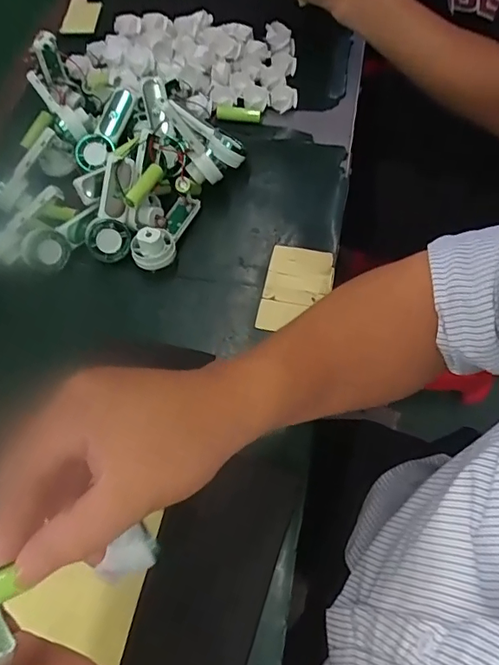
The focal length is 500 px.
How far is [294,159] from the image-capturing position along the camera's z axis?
1.752ft

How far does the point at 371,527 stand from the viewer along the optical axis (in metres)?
0.485

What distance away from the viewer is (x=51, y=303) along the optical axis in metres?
0.490

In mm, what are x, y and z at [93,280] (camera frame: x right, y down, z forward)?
(-150, -50, 478)

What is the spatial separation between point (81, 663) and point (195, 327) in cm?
26.8

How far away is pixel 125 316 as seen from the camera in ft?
1.600

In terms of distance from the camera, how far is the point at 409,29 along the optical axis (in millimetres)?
492

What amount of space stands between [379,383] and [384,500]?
8.66 inches

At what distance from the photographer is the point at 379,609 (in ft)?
1.077

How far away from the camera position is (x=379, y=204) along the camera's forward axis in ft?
2.956

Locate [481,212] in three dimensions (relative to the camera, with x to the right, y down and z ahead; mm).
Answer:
(369, -191, 792)

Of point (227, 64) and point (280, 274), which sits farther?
point (227, 64)

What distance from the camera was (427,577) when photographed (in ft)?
0.972

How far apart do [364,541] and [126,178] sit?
409mm

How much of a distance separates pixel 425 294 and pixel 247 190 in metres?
0.242

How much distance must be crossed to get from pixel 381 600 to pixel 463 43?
1.674 ft

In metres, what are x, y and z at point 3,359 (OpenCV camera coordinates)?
(-0.244, 0.027, 0.493)

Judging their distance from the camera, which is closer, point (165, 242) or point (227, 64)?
point (165, 242)

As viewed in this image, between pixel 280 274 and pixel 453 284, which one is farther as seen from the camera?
pixel 280 274

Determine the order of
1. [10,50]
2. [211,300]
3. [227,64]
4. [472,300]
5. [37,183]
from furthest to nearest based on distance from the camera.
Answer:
[10,50], [227,64], [37,183], [211,300], [472,300]

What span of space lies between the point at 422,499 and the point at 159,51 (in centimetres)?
54.4

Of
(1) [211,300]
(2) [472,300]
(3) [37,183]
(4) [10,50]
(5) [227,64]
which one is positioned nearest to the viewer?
(2) [472,300]

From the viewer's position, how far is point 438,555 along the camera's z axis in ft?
0.968
